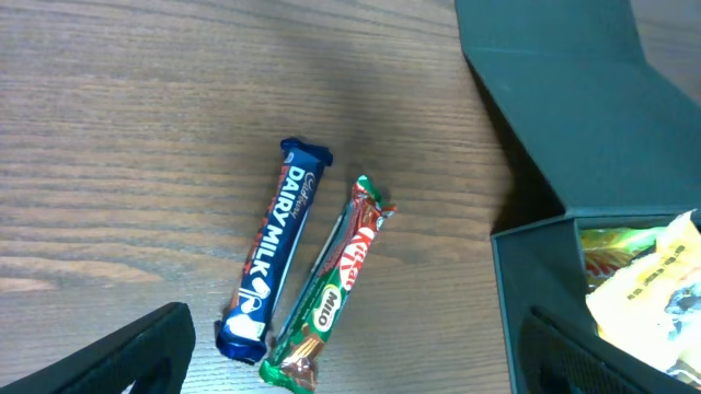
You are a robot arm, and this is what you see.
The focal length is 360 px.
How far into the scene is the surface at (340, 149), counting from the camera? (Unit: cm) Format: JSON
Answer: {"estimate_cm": 27.2}
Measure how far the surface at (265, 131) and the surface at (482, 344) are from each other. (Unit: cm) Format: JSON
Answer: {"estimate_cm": 22.3}
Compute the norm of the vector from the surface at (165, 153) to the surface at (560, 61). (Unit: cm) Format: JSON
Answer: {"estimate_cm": 34.6}
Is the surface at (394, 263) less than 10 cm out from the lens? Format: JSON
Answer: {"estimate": false}
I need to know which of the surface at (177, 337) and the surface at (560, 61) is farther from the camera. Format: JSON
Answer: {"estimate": "surface at (560, 61)"}
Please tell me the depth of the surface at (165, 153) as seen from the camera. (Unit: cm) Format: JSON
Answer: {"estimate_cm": 24.6}
